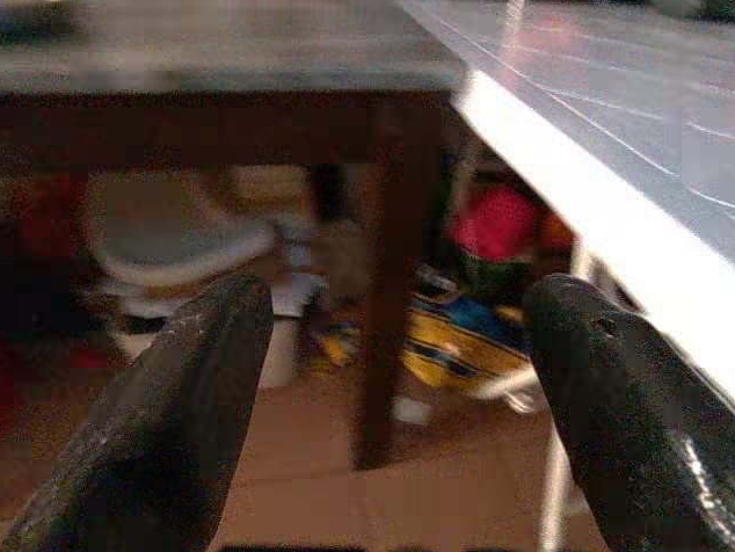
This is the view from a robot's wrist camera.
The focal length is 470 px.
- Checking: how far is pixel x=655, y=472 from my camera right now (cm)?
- 6.0 centimetres.
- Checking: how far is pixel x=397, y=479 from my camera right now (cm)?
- 82.1 centimetres.
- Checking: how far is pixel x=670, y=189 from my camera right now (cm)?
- 24.2 centimetres.
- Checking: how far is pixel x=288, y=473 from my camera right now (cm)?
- 81.5 centimetres.
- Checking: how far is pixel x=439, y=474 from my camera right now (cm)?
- 83.2 centimetres.
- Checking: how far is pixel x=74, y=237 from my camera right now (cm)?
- 86.4 centimetres.
